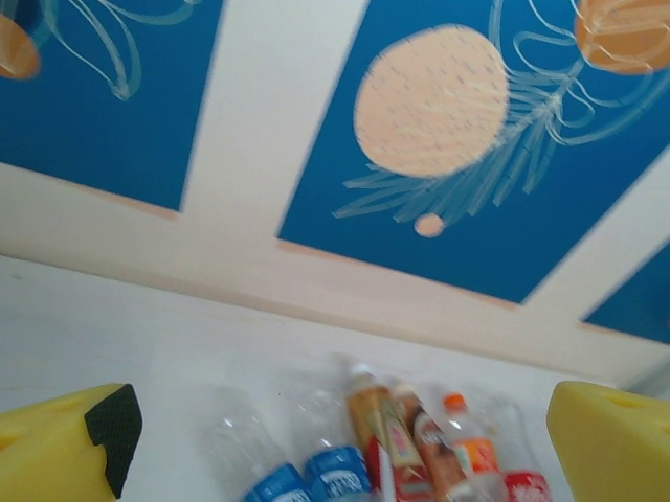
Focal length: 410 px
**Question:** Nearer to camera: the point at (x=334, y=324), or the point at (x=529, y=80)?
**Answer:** point at (x=529, y=80)

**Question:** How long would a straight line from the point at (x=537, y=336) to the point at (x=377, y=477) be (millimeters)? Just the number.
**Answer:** 434

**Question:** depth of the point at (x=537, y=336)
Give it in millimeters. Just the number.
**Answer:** 719

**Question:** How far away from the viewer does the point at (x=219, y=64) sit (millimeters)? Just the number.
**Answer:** 412

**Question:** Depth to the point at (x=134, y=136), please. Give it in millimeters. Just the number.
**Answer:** 453

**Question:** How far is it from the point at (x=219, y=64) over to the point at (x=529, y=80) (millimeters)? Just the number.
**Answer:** 328

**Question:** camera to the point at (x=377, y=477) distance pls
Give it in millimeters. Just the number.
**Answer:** 429

